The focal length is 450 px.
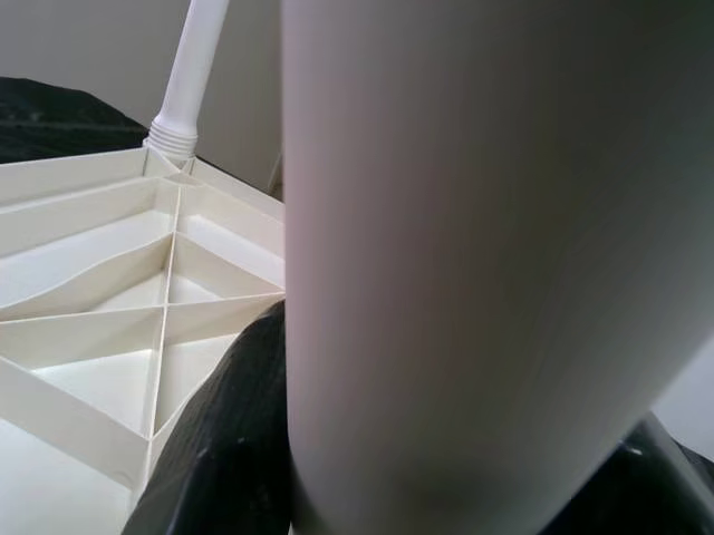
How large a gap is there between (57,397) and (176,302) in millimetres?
106

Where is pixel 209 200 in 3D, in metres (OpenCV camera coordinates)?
(-0.143, -0.062, 0.439)

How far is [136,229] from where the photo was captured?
1.179 feet

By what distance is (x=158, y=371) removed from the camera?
0.805 feet

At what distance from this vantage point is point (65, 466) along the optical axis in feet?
0.612

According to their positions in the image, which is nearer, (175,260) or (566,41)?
(566,41)

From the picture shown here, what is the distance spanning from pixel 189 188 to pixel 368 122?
0.425m

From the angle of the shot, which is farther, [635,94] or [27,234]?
[27,234]

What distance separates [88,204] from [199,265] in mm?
99

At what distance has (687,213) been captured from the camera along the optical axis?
0.043 m

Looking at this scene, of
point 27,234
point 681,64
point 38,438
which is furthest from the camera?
point 27,234

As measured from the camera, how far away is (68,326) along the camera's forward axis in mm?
233

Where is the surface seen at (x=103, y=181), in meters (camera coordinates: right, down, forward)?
(-0.217, -0.071, 0.386)

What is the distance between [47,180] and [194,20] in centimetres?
20.3

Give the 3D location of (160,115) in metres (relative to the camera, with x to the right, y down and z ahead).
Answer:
(-0.198, -0.151, 0.455)

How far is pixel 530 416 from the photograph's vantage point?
0.182 feet

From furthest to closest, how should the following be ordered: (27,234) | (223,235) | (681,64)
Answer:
(223,235) > (27,234) > (681,64)

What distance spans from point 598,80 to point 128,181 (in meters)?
0.440

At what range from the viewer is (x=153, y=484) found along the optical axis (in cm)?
5.7

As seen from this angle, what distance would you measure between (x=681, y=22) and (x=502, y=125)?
0.050ft

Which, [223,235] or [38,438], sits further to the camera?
[223,235]

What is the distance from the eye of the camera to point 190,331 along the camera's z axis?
277mm

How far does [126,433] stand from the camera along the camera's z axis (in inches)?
8.02
